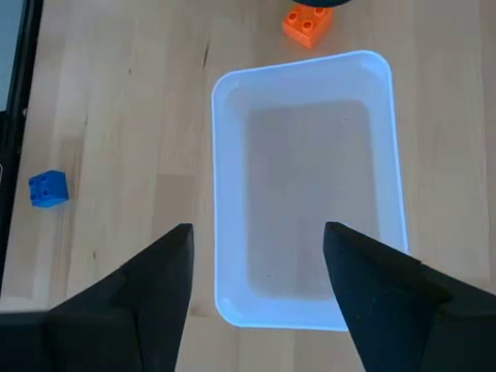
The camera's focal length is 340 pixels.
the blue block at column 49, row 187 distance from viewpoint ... 35.1 cm.
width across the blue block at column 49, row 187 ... 3.6 cm.
